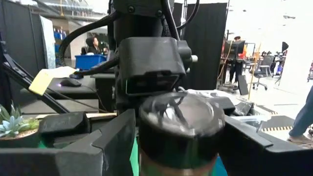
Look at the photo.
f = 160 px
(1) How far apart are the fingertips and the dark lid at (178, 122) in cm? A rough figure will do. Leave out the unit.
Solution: 4
